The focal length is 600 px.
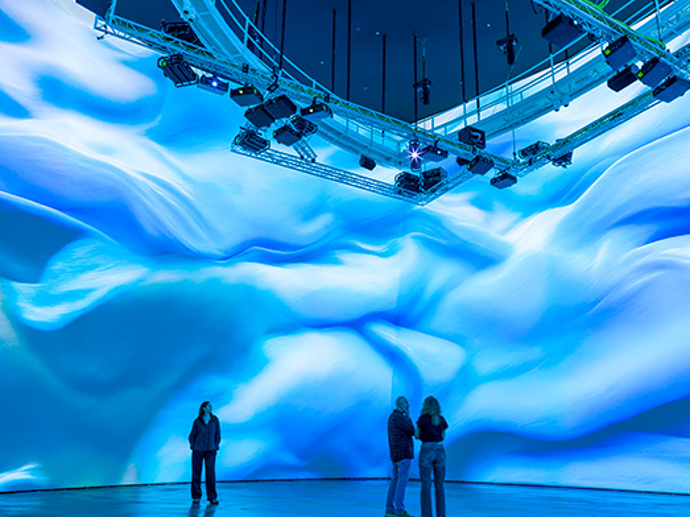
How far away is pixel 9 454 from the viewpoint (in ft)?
27.2

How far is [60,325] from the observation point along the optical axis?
9.16m

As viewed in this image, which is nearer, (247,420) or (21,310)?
(21,310)

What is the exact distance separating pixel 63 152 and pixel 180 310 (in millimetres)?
3152

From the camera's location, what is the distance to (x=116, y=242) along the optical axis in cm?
1027

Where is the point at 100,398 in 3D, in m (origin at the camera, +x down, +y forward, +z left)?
(2.14, 9.28, 3.71)

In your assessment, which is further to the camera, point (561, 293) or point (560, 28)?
point (561, 293)

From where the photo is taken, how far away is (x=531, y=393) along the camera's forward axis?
10.7m

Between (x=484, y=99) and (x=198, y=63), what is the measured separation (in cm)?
682

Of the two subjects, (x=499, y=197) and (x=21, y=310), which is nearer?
(x=21, y=310)

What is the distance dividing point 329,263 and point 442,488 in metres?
8.03

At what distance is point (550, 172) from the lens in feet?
40.9

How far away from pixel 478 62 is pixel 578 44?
1999mm

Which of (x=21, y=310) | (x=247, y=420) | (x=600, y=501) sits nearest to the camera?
(x=600, y=501)

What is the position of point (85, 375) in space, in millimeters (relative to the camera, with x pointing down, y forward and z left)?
(1764, 9211, 3908)

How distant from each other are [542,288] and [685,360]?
302 cm

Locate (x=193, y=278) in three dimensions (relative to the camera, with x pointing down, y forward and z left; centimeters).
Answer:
(37, 1093, 271)

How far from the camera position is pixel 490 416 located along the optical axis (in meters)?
11.1

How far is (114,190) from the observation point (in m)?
10.4

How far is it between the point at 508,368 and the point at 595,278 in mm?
2296

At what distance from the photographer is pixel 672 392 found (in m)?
8.83

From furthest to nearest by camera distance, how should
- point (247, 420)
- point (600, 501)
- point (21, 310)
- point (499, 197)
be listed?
point (499, 197) > point (247, 420) > point (21, 310) > point (600, 501)

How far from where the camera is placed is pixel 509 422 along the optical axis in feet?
35.5
